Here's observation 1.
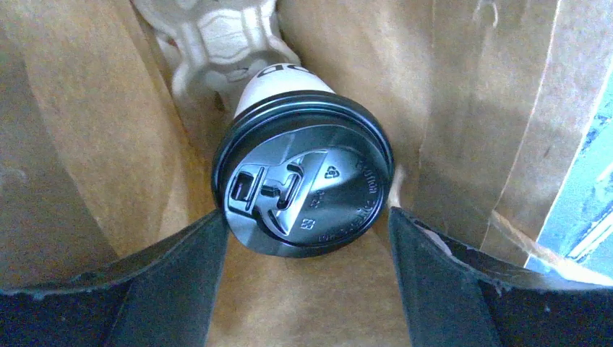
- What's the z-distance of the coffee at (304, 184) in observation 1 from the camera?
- 12.3 cm.
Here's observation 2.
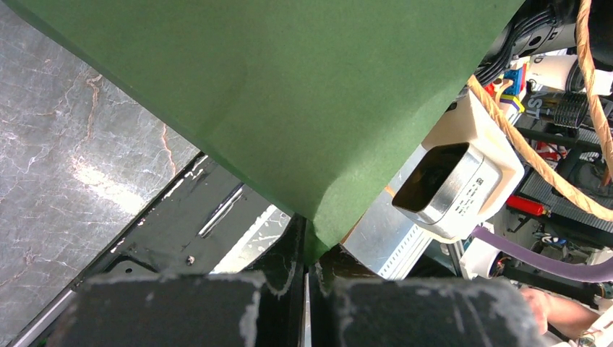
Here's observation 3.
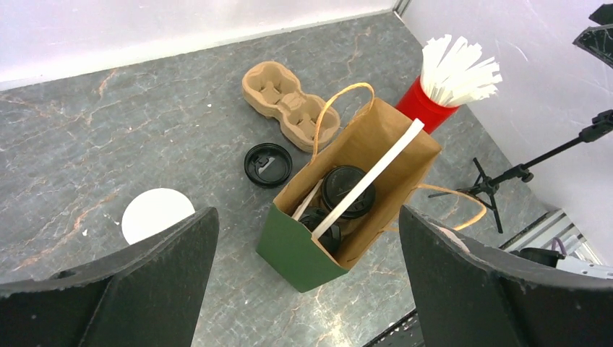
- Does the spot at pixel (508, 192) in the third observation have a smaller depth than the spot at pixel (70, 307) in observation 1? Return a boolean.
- False
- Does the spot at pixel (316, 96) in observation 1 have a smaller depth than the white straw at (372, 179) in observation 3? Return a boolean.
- True
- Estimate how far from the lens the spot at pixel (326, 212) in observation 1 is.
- 12.7 cm.
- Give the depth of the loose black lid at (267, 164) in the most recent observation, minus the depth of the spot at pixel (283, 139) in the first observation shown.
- 50.3 cm.
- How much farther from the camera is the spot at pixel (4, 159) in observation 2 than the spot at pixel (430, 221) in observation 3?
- 11.9 cm.
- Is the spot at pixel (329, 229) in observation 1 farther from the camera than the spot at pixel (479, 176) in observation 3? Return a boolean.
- False
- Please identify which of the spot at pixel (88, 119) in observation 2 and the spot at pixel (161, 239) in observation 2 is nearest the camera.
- The spot at pixel (88, 119) in observation 2.
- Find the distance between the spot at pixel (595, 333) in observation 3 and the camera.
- 5.1 cm.
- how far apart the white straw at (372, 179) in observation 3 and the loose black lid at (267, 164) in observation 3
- 26.1 cm.
